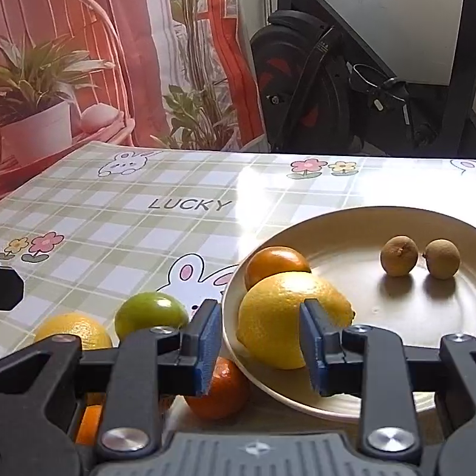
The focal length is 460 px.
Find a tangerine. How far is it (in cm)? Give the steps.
Location: (258, 264)
Edge pixels: (244, 272), (303, 255)
Size in pixels = √((303 - 244)² + (272 - 255)²) = 61 px
Physical size ≈ 4.0 cm
Depth = focal length · physical size / size in pixels = 460 · 4.0 / 61 = 30.2 cm
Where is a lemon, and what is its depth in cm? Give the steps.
Location: (268, 324)
Edge pixels: (249, 352), (327, 281)
Size in pixels = √((327 - 249)² + (352 - 281)²) = 105 px
Physical size ≈ 5.8 cm
Depth = focal length · physical size / size in pixels = 460 · 5.8 / 105 = 25.4 cm
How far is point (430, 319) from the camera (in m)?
0.267
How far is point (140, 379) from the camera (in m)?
0.073
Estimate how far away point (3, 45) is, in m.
0.665
